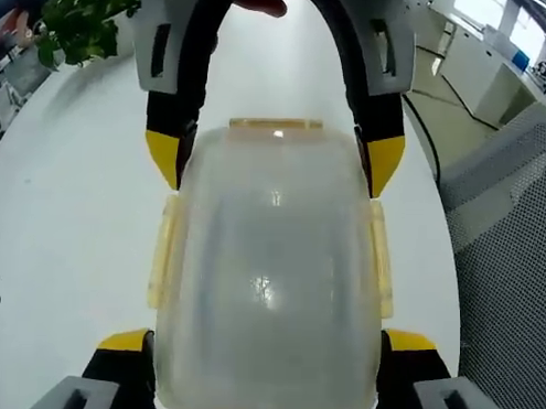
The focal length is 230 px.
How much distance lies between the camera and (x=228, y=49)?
0.364m

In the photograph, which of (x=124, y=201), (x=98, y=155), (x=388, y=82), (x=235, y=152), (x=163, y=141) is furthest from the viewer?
(x=98, y=155)

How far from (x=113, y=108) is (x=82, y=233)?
9.06 inches

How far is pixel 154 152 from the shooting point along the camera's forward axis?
4.85 inches

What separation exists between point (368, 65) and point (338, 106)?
0.649 ft

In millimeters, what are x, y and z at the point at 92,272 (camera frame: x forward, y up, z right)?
(175, -64, -183)

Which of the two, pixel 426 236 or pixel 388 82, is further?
pixel 426 236

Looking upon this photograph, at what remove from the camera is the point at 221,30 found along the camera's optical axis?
43.1 centimetres

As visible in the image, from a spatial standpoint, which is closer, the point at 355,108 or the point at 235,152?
the point at 355,108

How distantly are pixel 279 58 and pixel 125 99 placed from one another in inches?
10.51

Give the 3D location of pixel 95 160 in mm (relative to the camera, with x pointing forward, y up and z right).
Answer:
(248, 66, -242)

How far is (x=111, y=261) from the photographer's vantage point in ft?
0.594

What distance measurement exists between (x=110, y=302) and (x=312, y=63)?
0.411 m

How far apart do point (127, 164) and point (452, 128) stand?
2.128 meters

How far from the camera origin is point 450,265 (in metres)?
0.167

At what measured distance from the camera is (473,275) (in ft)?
0.564

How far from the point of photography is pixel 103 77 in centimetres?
39.0

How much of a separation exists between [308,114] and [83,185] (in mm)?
298

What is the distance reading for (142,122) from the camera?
0.890 ft

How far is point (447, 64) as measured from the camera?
5.567 feet

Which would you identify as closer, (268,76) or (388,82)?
(388,82)

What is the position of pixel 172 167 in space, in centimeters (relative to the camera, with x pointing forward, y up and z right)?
(12.9, 2.3, -5.9)

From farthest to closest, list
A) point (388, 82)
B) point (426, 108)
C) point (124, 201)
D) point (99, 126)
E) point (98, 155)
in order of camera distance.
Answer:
1. point (426, 108)
2. point (99, 126)
3. point (98, 155)
4. point (124, 201)
5. point (388, 82)
